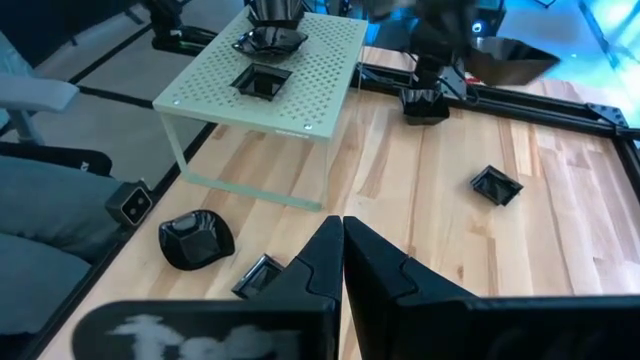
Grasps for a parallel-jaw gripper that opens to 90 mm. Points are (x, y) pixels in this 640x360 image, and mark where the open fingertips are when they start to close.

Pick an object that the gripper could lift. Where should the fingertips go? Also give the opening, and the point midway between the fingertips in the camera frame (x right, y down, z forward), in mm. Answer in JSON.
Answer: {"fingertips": [[473, 172], [512, 208]], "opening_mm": 83, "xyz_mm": [281, 20, 520]}

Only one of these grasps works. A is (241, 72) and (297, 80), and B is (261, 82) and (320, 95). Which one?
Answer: A

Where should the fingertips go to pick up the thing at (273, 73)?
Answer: [[233, 78], [290, 91]]

